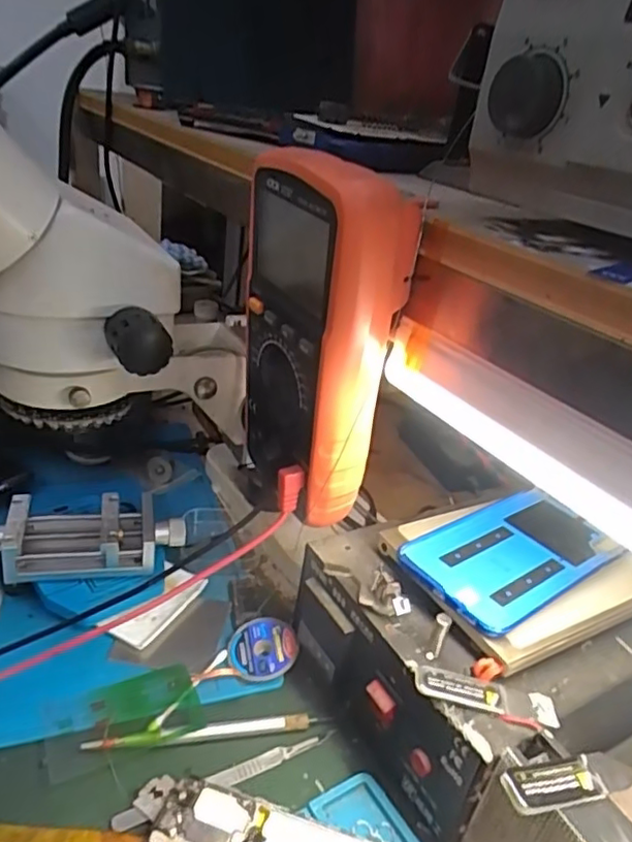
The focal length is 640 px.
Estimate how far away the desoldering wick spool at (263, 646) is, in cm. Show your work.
Endpoints: (227, 649), (298, 649)
Real size ~ 4.7 cm
Apparent size = 298 - 227 = 71 px
Depth = focal length * real size / apparent size = 640 * 4.7 / 71 = 42.4 cm
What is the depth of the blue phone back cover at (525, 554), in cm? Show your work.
Endpoints: (398, 559), (623, 549)
Real size ~ 13.9 cm
Apparent size = sqrt((623 - 398)**2 + (559 - 549)**2) = 225 px
Depth = focal length * real size / apparent size = 640 * 13.9 / 225 = 39.5 cm
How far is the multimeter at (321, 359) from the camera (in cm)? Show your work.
Endpoints: (338, 158), (326, 526)
Real size ~ 18.7 cm
Apparent size = sqrt((338 - 326)**2 + (526 - 158)**2) = 368 px
Depth = focal length * real size / apparent size = 640 * 18.7 / 368 = 32.5 cm
